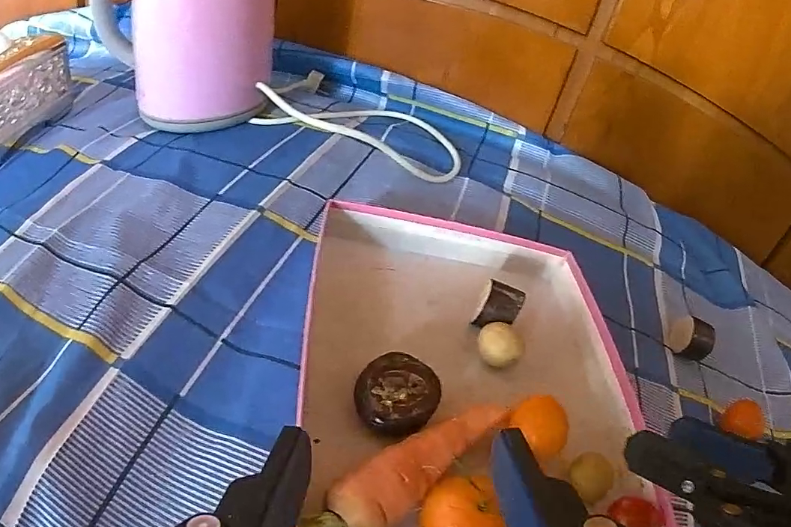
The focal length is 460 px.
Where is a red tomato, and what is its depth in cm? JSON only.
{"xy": [634, 513], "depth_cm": 19.9}
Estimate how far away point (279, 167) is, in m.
0.363
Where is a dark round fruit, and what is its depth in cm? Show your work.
Location: (396, 391)
Endpoints: (366, 425), (426, 364)
Size in the image = √((426 - 366)² + (425 - 364)²) = 86 px
True size ≈ 4.2 cm
Depth = focal length · true size / size in the image = 460 · 4.2 / 86 = 22.5 cm
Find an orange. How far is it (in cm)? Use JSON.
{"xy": [463, 526], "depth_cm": 16.9}
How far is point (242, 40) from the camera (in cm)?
34.8
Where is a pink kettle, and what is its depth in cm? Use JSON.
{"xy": [201, 46], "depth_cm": 32.9}
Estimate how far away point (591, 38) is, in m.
0.421
